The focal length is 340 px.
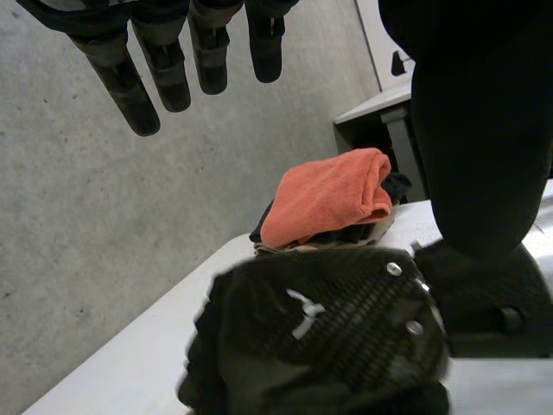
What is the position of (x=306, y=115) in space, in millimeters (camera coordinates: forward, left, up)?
(1472, -125, 413)

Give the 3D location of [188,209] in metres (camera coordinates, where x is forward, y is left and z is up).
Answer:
(0.850, 0.222, 0.002)

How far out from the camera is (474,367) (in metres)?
0.295

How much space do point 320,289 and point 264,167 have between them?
102.8 cm

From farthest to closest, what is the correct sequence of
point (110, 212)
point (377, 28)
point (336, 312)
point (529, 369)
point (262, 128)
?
point (377, 28)
point (262, 128)
point (110, 212)
point (529, 369)
point (336, 312)

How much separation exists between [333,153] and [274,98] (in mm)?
483

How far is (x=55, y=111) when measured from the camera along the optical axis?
2.050ft

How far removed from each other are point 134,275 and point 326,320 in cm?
65.6

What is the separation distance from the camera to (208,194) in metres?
0.916

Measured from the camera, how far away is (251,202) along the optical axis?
1059 mm

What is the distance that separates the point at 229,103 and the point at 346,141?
0.918 meters

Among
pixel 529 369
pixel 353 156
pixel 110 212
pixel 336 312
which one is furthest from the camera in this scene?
pixel 110 212

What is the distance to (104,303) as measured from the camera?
641 millimetres

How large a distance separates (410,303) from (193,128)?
33.88 inches

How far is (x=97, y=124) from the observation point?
0.688m

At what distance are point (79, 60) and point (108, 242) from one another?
0.371 m

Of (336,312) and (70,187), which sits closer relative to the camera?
(336,312)

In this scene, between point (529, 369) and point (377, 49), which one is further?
point (377, 49)

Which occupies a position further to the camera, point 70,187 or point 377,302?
point 70,187

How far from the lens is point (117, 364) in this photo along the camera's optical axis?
1.768 ft

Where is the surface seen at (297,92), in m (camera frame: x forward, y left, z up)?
(1.447, -0.087, 0.506)

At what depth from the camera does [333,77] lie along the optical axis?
181.0 centimetres

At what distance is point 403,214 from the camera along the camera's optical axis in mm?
649
